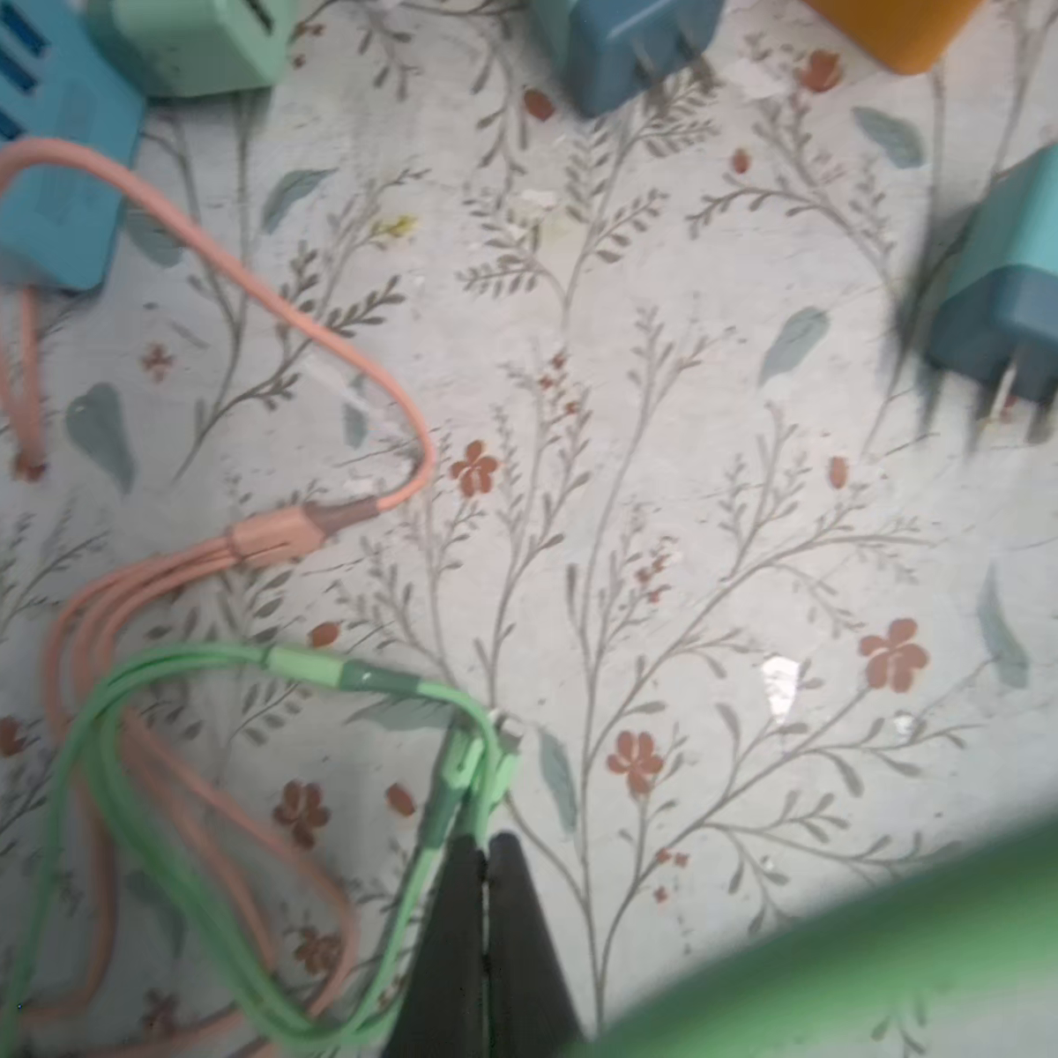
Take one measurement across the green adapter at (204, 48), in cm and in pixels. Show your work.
Real span ≈ 4.8 cm
Edges: (100, 48), (287, 48)
Apparent span = 287 − 100 = 187 px
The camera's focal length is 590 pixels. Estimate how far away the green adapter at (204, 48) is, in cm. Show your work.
Distance from the camera = focal length × real span / apparent span = 590 × 4.8 / 187 = 15.1 cm
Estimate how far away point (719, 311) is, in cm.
16.7
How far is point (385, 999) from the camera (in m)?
0.165
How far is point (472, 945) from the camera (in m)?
0.072
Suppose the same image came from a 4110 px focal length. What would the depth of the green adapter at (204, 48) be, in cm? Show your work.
Distance from the camera = focal length × real span / apparent span = 4110 × 4.8 / 187 = 105.5 cm
